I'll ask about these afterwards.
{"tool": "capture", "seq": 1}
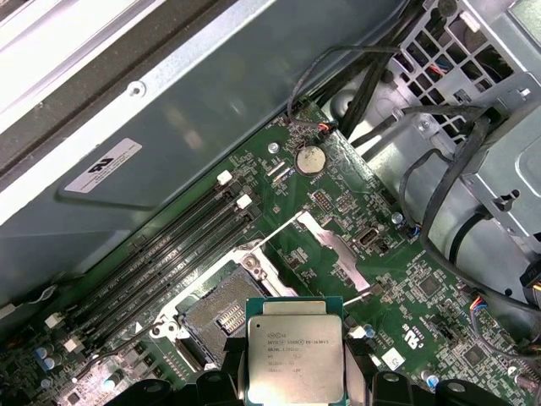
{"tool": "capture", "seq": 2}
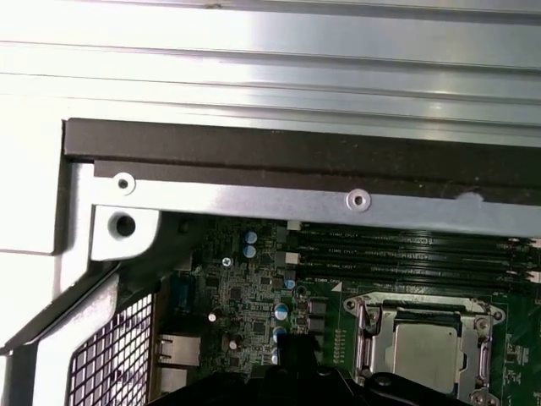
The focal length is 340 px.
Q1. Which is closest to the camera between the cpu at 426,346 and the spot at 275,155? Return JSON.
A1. {"answer": "spot at 275,155"}

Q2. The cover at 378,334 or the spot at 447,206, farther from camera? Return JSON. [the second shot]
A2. {"answer": "cover at 378,334"}

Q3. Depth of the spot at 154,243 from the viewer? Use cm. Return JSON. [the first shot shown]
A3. {"answer_cm": 23.5}

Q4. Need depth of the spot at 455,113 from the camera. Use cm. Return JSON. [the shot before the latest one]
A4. {"answer_cm": 21.7}

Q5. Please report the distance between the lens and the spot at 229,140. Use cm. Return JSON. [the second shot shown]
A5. {"answer_cm": 6.9}

